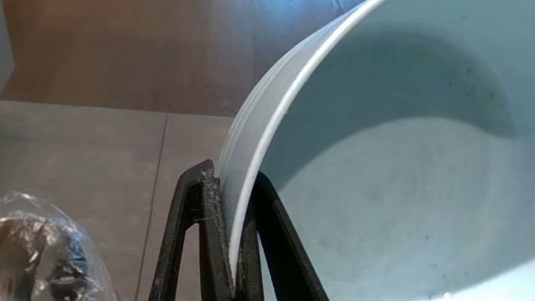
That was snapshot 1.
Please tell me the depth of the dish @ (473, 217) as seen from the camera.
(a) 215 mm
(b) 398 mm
a
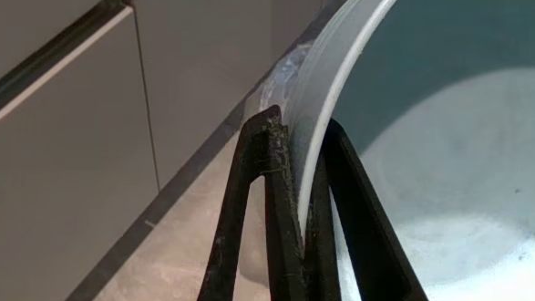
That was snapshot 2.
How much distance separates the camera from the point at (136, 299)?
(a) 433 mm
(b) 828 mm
b
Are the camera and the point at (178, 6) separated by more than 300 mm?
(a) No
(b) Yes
b
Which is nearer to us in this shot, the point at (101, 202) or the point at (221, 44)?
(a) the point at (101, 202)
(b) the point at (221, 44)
a
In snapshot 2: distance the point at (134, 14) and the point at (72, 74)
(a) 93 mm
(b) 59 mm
a
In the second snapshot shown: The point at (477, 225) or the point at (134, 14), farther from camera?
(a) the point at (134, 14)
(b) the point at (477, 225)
a
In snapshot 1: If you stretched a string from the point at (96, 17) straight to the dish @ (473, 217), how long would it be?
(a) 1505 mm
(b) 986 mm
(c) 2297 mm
a
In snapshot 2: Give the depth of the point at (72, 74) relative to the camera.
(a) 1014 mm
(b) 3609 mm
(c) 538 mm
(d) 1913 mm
c
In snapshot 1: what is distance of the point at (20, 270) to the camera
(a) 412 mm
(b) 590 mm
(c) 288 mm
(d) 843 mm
b
